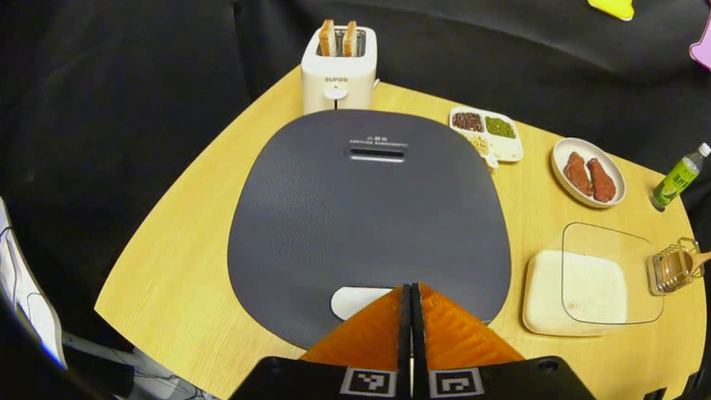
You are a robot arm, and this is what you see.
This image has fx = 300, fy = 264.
Query: As seen in the photo, which lies farther from the camera: the spot at column 632, row 71 or the dark grey rice cooker at column 372, row 205?
Result: the spot at column 632, row 71
Query: What depth does the camera see the spot at column 263, row 64 at? A rough figure will do.
Result: 0.81 m
Query: What's the camera's distance to the white toaster at column 338, row 67? A rough figure will do.
Result: 0.41 m
Query: does the table at column 180, row 271 sit further than 0.5 m away from the lens
Result: no
Query: Is the spot at column 418, row 341 out past 0.07 m from the camera?
Result: yes
Query: Is the spot at column 349, row 352 less than 0.21 m away from where the picture was taken?
Result: yes
Query: Estimate the camera's range to the spot at column 174, row 72. A rough figure will do.
Result: 0.62 m
